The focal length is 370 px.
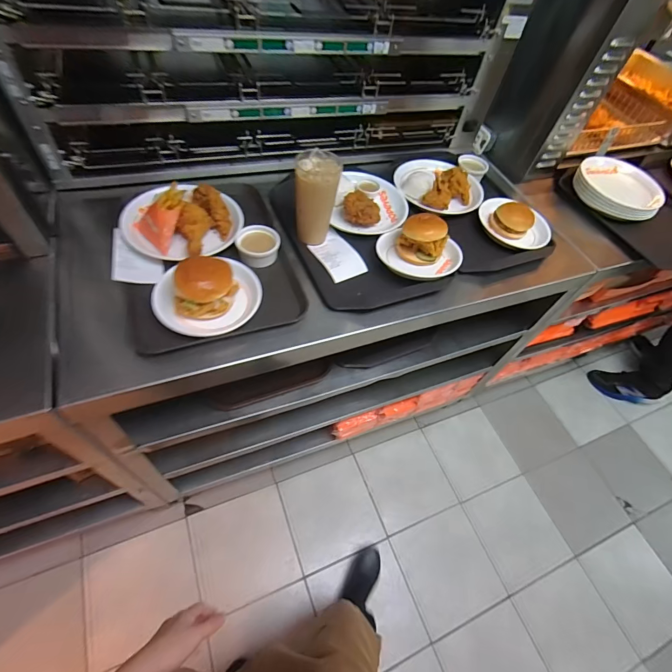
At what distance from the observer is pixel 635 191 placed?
3.102 ft

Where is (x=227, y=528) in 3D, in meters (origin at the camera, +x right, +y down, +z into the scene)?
(-0.344, 0.613, 1.175)

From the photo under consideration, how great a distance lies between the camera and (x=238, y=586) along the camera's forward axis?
3.642 feet

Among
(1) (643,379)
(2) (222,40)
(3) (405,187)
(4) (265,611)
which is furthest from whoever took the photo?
(1) (643,379)

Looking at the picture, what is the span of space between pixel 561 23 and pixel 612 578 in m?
1.663

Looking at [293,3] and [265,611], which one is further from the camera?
[265,611]

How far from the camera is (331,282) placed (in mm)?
719

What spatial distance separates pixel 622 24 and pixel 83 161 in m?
1.123

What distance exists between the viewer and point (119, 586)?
105.2cm

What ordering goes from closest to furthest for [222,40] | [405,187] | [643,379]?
1. [222,40]
2. [405,187]
3. [643,379]

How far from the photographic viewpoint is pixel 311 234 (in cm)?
75.5

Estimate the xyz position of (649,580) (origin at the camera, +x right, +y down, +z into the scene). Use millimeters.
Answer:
(1041, 809, 1224)

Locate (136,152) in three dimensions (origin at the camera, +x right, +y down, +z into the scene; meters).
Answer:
(-0.423, -0.390, 0.784)

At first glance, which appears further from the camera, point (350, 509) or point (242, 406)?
point (350, 509)

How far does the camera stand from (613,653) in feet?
3.808

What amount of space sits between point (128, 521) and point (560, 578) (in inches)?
55.75

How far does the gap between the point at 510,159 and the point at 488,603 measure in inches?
53.38

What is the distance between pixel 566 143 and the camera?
953mm

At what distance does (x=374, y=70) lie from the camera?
2.681ft

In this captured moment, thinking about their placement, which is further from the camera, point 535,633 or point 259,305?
point 535,633

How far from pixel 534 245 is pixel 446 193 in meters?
0.231

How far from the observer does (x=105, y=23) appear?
0.671 meters

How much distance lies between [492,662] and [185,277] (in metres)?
1.379
